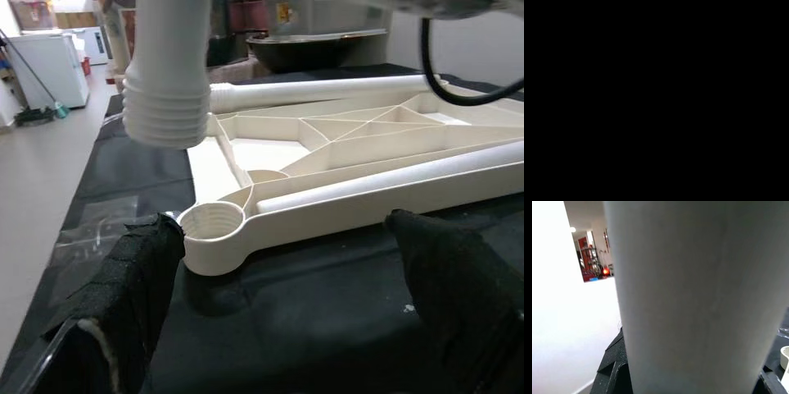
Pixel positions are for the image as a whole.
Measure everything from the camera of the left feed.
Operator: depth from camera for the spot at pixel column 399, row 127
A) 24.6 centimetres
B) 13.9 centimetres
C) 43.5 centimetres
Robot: C
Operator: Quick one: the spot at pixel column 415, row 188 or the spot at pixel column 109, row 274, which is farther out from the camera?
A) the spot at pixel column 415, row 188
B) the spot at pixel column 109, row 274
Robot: A
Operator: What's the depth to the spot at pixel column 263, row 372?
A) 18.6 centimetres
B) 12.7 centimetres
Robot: A
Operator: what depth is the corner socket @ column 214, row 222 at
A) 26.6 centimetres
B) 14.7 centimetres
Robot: A
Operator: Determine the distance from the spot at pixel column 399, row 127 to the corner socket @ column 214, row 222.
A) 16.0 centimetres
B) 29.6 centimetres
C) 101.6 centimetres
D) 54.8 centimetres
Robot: B
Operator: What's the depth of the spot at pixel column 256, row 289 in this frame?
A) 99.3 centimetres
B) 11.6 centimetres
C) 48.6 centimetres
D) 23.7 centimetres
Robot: D
